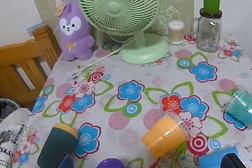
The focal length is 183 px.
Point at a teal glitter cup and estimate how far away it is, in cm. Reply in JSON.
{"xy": [244, 108], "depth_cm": 35.7}
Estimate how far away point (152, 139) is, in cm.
34.1
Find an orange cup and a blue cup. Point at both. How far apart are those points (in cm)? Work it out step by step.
Orange cup: pixel (166, 135), depth: about 33.8 cm
Blue cup: pixel (211, 167), depth: about 28.7 cm
Offset in the image plane: about 9.0 cm
Depth offset = 33.8 - 28.7 = 5.1 cm
Straight-line distance = sqrt(offset in the image plane^2 + depth offset^2) = sqrt(9.0^2 + 5.1^2) = 10.3 cm
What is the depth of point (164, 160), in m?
0.37
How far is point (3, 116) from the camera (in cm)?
82.0
